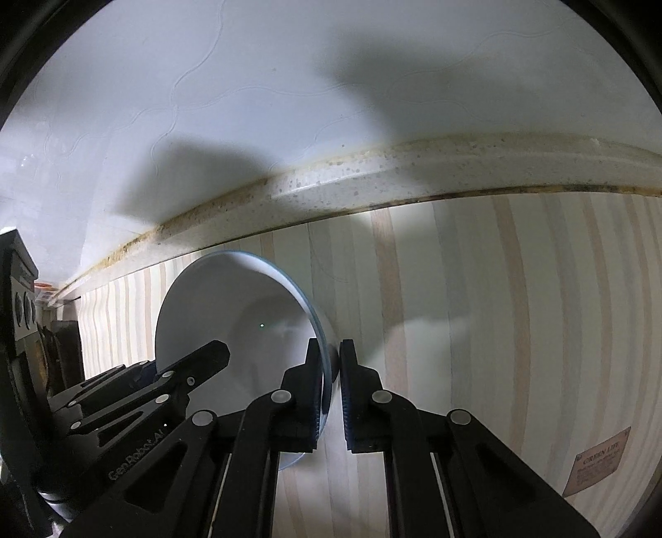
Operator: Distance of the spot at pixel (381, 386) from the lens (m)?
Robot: 0.084 m
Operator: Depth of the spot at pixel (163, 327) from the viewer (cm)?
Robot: 12.8 cm
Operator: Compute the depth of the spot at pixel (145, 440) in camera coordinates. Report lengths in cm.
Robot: 7.0 cm
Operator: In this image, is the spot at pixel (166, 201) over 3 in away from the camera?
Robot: Yes
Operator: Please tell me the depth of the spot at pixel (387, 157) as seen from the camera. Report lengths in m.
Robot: 0.114 m
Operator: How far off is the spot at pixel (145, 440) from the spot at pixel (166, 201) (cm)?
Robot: 13.7 cm
